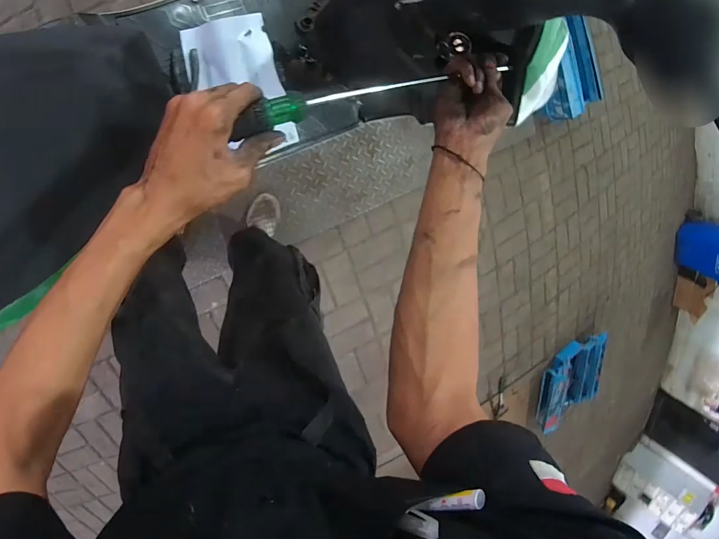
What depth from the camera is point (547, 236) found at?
191.5 cm

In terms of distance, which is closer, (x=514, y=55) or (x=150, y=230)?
(x=150, y=230)

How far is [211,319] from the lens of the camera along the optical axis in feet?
4.467

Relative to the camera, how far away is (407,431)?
1.158 ft

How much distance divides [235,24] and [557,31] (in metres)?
0.611

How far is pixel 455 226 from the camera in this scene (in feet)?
1.264

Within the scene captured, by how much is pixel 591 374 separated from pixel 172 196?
9.623ft

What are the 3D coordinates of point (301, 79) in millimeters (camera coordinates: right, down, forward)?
(-118, -403, 796)

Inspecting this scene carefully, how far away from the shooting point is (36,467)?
0.210 m

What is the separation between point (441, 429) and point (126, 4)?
49.61 inches

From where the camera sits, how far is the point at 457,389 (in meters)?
0.348

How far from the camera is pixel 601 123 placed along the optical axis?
187.9 centimetres

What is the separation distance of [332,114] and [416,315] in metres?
0.650

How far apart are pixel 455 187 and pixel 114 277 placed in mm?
317

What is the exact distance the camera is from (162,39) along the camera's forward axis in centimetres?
64.8

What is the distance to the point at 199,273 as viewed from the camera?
50.42 inches

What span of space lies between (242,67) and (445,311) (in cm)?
64.1

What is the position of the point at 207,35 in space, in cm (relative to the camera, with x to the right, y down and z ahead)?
(-29.2, -46.0, 66.8)

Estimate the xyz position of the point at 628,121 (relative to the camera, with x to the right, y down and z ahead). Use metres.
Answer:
(1.729, -0.848, 2.035)
